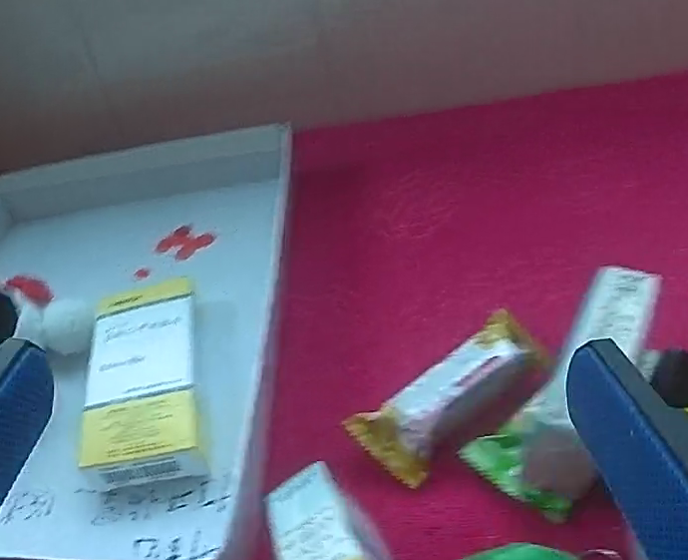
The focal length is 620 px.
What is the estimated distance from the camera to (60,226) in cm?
44.9

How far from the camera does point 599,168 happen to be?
0.370 meters

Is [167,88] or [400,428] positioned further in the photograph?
[167,88]

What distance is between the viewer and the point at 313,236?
0.385 metres

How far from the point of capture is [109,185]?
446 millimetres

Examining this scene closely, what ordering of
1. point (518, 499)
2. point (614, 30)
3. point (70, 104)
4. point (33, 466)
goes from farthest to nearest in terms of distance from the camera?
point (70, 104)
point (614, 30)
point (33, 466)
point (518, 499)

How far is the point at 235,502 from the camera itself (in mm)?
212

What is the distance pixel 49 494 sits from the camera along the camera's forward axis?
0.870 feet

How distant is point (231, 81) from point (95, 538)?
1.180 ft

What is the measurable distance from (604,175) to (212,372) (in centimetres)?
26.3

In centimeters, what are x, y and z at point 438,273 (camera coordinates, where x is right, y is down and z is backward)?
(5.2, -0.3, -33.6)

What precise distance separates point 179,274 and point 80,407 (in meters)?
0.109

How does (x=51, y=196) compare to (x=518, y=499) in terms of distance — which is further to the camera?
(x=51, y=196)

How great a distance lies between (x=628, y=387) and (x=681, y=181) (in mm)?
305

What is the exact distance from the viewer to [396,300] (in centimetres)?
32.9

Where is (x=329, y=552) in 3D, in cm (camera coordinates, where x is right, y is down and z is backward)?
(-0.3, 8.3, -17.3)

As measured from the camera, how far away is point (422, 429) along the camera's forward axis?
241mm

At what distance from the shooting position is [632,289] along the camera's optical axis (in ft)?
0.693

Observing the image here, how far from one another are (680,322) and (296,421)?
0.189 meters

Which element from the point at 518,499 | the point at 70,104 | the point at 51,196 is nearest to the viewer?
the point at 518,499

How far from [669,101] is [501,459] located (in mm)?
318

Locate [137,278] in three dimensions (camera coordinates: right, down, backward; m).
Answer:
(-0.132, 0.001, -0.379)

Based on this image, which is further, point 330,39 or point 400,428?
point 330,39
